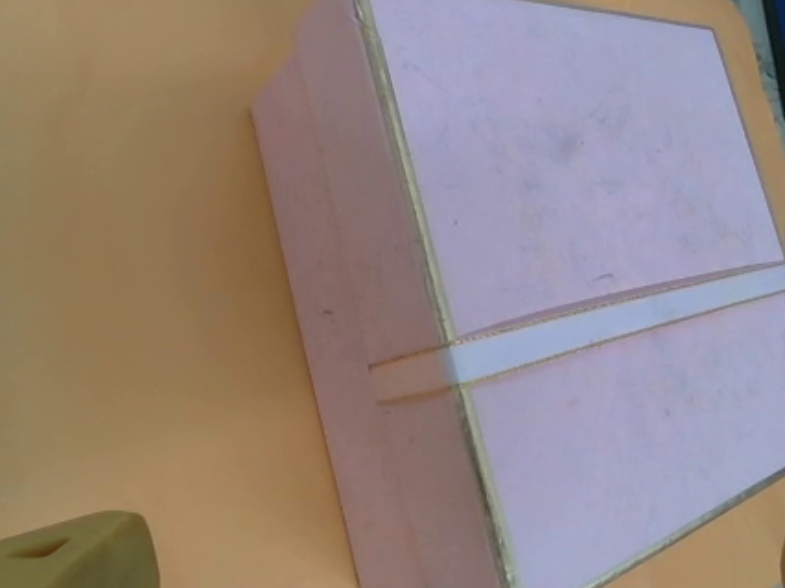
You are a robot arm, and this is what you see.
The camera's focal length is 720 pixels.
If someone accidentally deleted half the image and the part of the box at (561, 352) vanished, which half went, right or left?
Right.
After a pan to centre the box at (561, 352) that goes twice as far as needed, on which side of centre does the box at (561, 352) end up, left or right?
Left.
